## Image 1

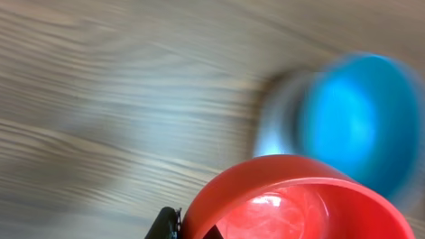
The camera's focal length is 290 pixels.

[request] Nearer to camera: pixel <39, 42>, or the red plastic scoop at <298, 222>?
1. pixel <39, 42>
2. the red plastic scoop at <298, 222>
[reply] 2
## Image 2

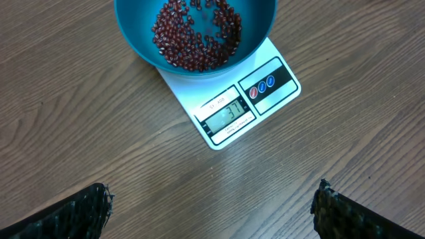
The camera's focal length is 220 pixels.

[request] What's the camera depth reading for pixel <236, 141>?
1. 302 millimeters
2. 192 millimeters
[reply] 1
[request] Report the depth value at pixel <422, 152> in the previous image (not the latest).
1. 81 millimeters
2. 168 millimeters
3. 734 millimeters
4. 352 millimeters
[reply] 4
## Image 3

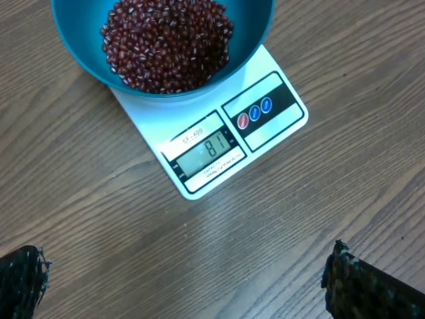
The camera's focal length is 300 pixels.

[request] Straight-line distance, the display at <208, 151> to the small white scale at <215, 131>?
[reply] 21 millimeters.
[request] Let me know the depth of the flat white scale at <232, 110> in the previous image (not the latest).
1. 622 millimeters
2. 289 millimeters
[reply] 2
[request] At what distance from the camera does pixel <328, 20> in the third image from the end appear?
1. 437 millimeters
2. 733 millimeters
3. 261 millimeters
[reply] 1
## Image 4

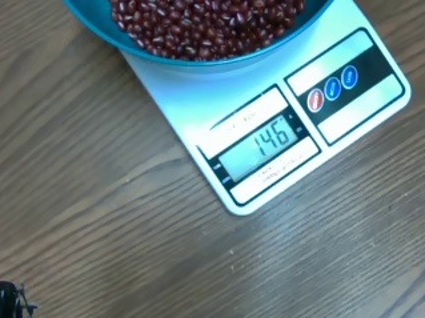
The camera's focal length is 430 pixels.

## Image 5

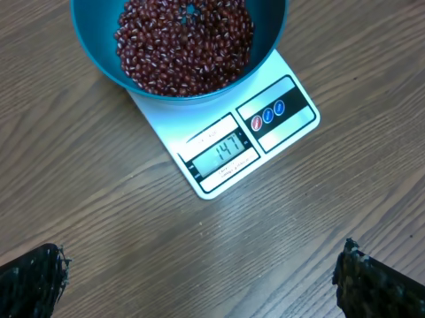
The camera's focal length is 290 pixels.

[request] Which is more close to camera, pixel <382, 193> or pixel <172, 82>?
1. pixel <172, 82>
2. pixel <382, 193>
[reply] 1
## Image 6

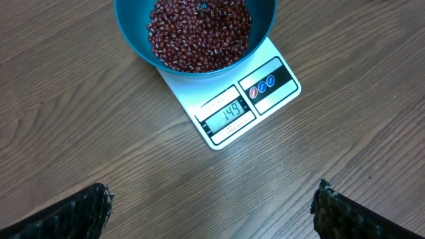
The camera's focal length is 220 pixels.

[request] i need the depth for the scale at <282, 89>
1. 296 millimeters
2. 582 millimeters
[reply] 1
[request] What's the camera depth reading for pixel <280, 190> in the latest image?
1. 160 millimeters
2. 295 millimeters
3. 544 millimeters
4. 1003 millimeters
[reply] 2
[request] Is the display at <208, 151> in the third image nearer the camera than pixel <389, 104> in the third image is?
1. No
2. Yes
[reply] 2
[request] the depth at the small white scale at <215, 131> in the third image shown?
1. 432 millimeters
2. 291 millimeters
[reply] 2
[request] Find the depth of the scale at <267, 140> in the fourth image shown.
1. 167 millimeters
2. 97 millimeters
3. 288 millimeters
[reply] 3
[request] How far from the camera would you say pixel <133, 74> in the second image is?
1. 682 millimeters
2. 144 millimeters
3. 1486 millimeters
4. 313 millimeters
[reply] 4
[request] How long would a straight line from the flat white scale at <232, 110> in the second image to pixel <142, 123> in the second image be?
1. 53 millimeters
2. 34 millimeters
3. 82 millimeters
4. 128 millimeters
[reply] 4
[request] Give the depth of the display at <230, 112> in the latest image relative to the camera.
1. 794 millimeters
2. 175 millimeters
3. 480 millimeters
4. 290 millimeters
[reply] 4
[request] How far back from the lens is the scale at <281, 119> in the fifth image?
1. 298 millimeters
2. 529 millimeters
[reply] 1
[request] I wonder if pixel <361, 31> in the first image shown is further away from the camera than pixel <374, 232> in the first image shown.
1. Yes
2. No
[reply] 1
